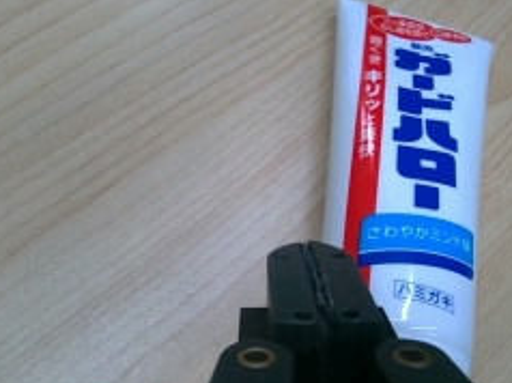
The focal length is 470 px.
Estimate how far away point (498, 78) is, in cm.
17.6
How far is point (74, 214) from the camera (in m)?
0.142
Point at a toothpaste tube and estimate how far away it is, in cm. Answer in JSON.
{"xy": [411, 67], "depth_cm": 14.9}
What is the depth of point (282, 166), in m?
0.155
